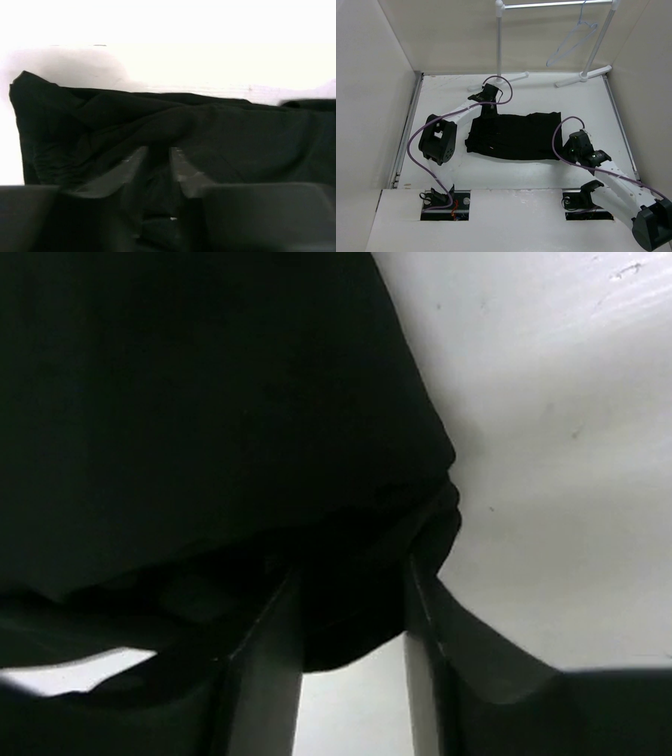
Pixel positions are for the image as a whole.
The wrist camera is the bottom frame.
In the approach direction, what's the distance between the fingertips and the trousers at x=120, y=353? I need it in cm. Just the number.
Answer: 6.9
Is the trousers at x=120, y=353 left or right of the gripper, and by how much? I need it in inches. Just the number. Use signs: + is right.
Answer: -2.9
